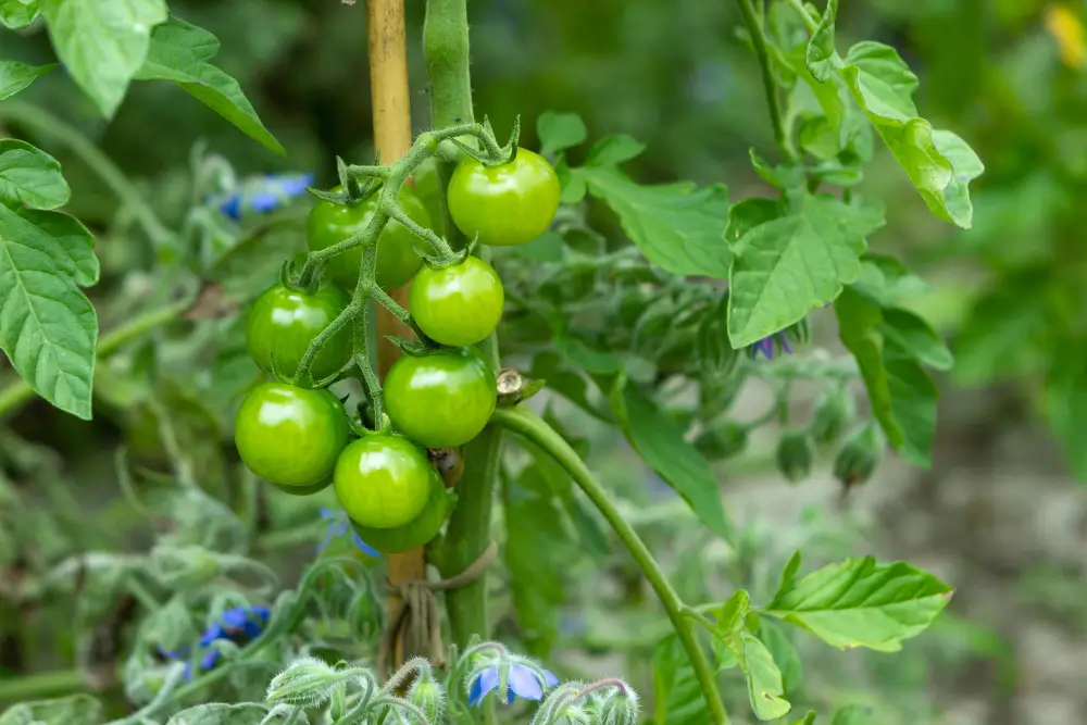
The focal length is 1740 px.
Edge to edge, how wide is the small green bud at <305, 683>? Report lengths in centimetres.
1.2 cm
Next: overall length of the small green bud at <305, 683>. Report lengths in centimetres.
2.1 cm
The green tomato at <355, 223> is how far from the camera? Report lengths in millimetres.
441 mm
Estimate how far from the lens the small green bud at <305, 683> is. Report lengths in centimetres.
43.8 cm
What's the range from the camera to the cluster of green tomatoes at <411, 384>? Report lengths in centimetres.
42.6 cm
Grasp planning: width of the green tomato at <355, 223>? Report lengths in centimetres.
3.1 cm
